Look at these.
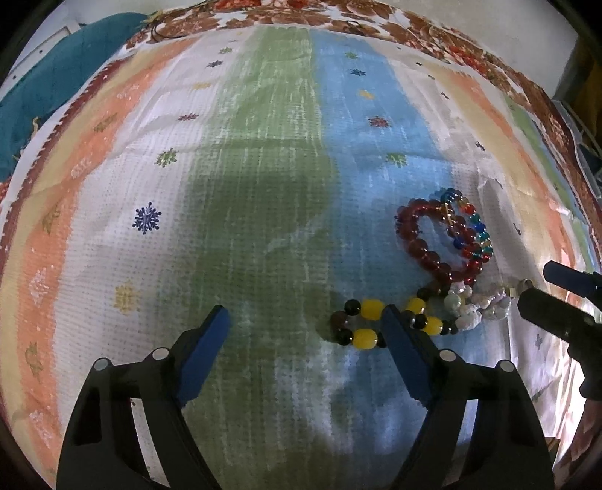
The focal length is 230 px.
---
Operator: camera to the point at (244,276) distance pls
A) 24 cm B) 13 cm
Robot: B) 13 cm
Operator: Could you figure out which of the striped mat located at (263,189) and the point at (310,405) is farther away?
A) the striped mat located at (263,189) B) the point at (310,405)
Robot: A) the striped mat located at (263,189)
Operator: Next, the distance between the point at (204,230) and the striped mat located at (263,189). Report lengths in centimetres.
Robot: 5 cm
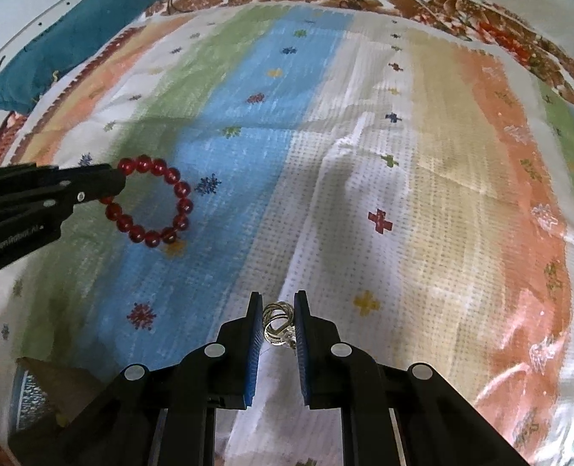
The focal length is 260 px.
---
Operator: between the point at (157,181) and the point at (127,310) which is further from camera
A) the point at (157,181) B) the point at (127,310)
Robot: A) the point at (157,181)
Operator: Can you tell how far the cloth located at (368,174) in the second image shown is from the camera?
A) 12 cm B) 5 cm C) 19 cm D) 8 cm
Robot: C) 19 cm
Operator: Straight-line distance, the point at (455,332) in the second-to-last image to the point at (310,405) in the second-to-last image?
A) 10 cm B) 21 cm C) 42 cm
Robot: A) 10 cm
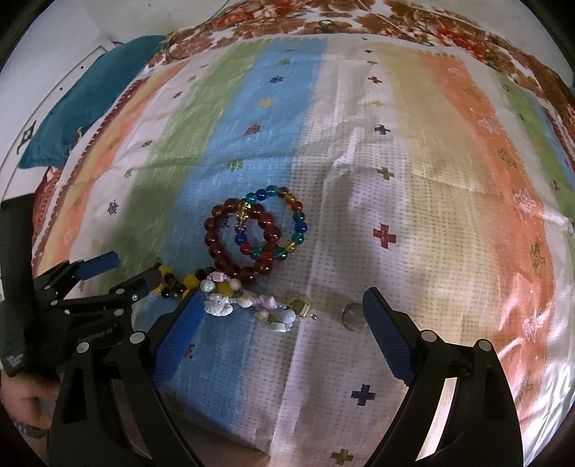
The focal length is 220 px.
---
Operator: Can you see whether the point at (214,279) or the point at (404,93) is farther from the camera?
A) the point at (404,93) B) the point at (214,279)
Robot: A) the point at (404,93)
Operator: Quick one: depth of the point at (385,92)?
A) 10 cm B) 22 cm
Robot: B) 22 cm
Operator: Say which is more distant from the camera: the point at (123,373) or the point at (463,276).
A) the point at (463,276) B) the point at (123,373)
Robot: A) the point at (463,276)
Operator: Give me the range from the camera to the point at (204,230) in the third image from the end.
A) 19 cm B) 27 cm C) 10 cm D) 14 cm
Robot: D) 14 cm
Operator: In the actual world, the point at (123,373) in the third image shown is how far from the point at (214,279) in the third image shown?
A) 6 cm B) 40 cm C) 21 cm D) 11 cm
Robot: D) 11 cm
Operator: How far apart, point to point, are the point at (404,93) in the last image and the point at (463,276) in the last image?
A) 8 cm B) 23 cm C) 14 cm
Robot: B) 23 cm
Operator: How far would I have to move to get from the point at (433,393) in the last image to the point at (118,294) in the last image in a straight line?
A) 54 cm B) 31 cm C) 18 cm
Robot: C) 18 cm
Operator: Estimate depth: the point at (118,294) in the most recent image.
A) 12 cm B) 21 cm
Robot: A) 12 cm
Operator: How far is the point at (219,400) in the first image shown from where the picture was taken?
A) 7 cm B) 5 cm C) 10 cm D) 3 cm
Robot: C) 10 cm
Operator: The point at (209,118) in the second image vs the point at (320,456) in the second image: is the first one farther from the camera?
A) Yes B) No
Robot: A) Yes
